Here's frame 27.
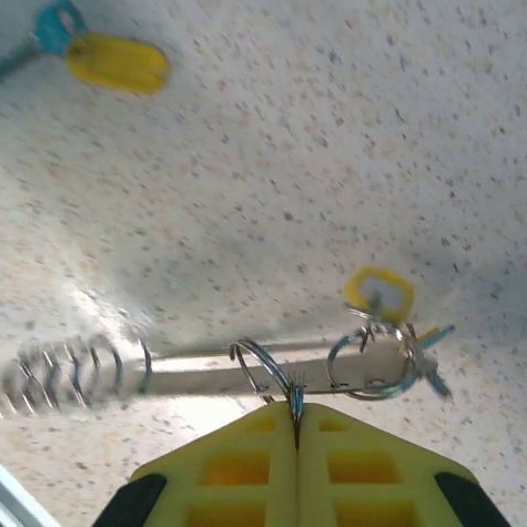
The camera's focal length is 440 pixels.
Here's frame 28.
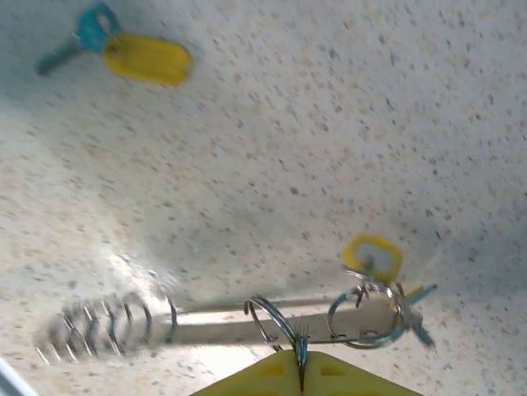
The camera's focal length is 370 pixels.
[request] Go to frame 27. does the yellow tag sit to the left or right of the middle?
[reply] Left.
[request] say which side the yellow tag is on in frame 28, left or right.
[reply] Left.
